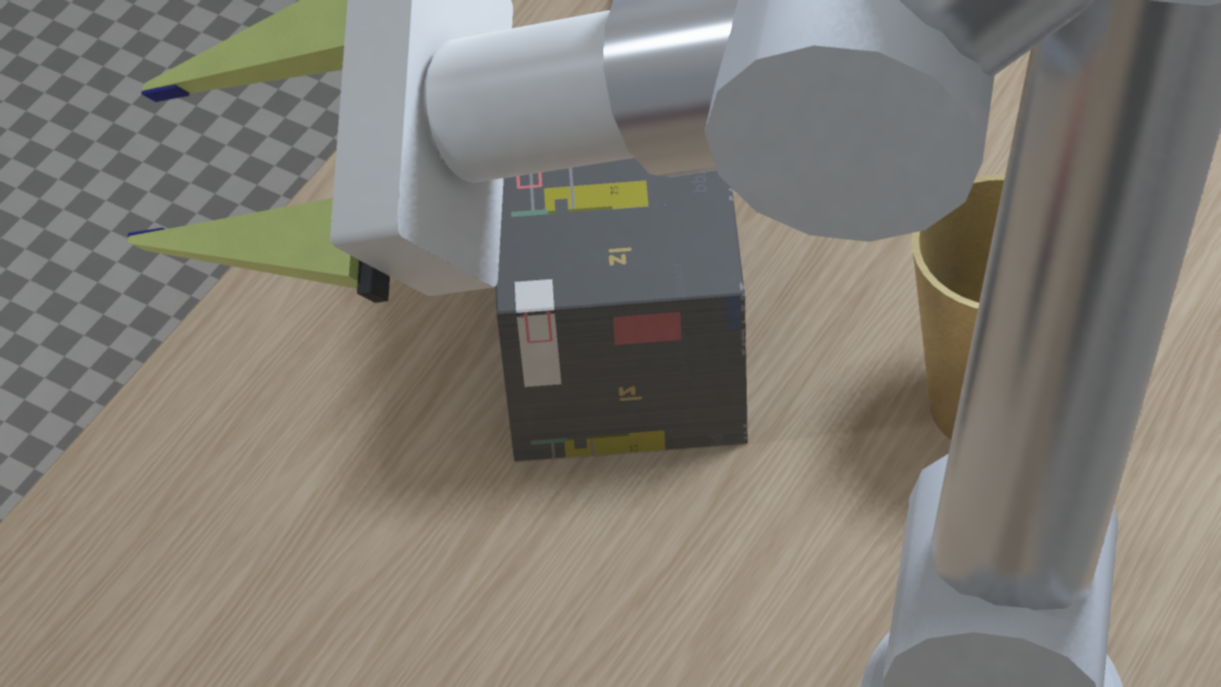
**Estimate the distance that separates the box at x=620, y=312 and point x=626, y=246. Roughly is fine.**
roughly 3 cm

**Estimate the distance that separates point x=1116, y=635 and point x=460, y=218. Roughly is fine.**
roughly 41 cm

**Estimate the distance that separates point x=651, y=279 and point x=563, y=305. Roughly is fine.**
roughly 4 cm

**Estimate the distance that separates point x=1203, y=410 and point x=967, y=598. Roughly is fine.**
roughly 27 cm

